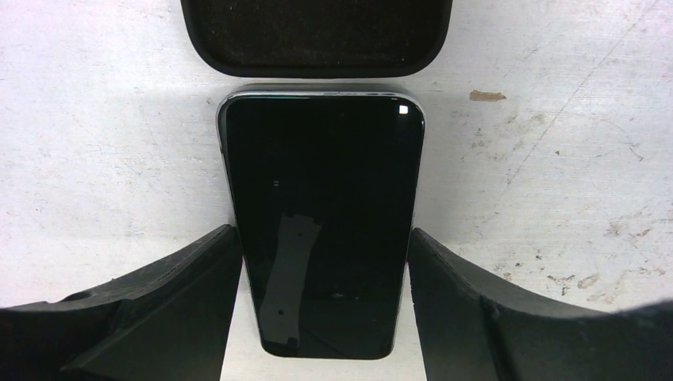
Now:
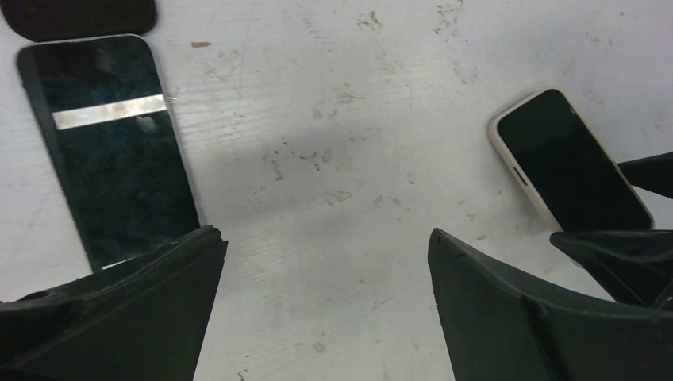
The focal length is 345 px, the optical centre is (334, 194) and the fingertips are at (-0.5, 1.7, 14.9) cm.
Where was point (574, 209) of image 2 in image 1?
out of view
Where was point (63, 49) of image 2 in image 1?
[287, 105]
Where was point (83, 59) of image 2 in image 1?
[312, 120]
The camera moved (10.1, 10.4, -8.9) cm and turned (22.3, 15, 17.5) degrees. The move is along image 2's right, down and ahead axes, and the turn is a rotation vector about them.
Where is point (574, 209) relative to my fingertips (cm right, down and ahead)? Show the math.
Same point in image 1: out of view, so can't triangulate
Depth by eye ≈ 29.0 cm
Right of the camera ≈ 20.5 cm
Down from the camera ≈ 1.2 cm
Offset = (right, down, depth) − fingertips = (20.5, 1.2, 29.0) − (-0.5, 1.7, 14.9) = (21.0, -0.5, 14.1) cm
Would closing now pinch that exact spot? no
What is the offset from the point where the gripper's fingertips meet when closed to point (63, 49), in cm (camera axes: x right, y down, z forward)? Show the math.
Same point in image 1: (287, 105)
Lens distortion: small
With the camera's turn undone = (287, 105) rotated by (-22.3, -15, -17.5) degrees = (185, 273)
Disparity in y = 273 − 49 = 224 px
Pixels from centre = 273 − 194 = 79 px
Depth = (focal length × move down − pixels from centre × move ahead) / disparity = (345 × 10.4 − 79 × (-8.9)) / 224 = (3588 − (-703.1)) / 224 = 4291.1 / 224 = 19.2 cm
Right of the camera ≈ -15.3 cm
Down from the camera ≈ -8.2 cm
Offset = (right, down, depth) − fingertips = (-15.3, -8.2, 19.2) − (-0.5, 1.7, 14.9) = (-14.8, -9.9, 4.3) cm
Would closing now pinch that exact spot? no
